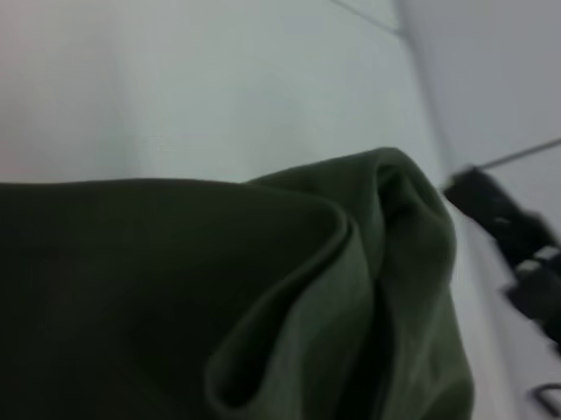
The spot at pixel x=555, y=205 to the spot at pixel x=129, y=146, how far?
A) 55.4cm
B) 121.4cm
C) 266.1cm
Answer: A) 55.4cm
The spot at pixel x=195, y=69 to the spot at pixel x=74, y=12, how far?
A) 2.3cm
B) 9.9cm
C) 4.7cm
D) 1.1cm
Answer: B) 9.9cm
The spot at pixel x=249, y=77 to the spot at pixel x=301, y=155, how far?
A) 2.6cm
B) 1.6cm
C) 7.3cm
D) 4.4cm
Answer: C) 7.3cm
